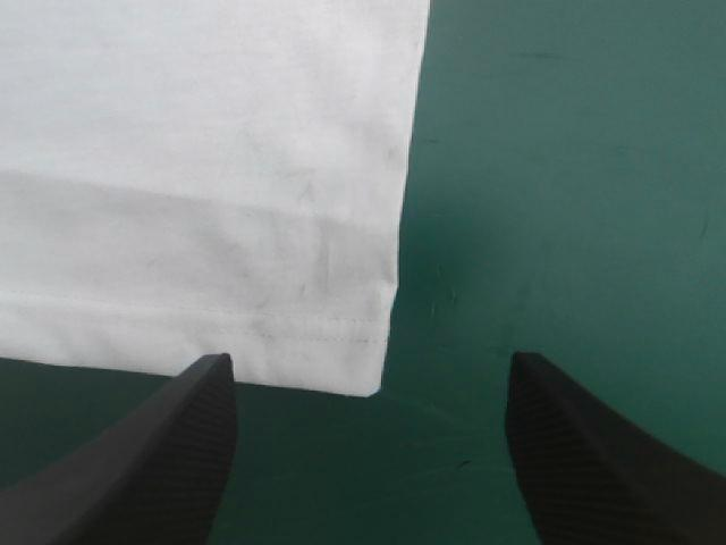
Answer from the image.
Q: Where in the image can you see the T-shirt? If it isn't there, say null.
A: (204, 170)
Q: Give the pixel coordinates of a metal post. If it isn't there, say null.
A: null
